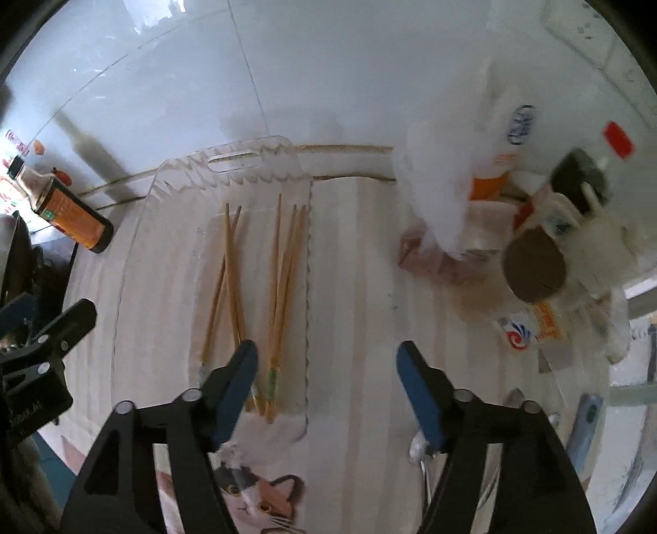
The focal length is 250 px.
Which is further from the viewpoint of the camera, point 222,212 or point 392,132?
point 222,212

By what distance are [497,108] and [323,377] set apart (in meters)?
0.25

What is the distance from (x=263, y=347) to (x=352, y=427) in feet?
0.35

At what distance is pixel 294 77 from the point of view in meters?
0.15

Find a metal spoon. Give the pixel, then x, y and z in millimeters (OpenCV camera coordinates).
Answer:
[416,448], at (83, 152, 181)

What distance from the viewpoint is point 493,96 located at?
0.10 m

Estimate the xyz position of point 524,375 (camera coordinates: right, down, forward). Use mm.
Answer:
(209, 99, 189)

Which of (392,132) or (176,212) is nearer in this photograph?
(392,132)

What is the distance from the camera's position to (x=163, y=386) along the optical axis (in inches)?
8.42

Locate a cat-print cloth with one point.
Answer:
(255, 497)

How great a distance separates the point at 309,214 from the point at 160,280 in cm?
19.3

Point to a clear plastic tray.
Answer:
(148, 255)

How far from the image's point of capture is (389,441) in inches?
7.35

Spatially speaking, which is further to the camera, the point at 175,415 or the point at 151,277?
the point at 151,277

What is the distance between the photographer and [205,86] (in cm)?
14.8

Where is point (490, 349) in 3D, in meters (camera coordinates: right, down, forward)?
(0.163, 0.067, 0.203)

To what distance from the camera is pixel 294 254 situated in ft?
0.81

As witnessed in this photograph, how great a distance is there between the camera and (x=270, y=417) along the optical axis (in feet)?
0.66

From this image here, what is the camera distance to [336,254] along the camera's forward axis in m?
0.24

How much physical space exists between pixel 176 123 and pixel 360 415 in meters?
0.33
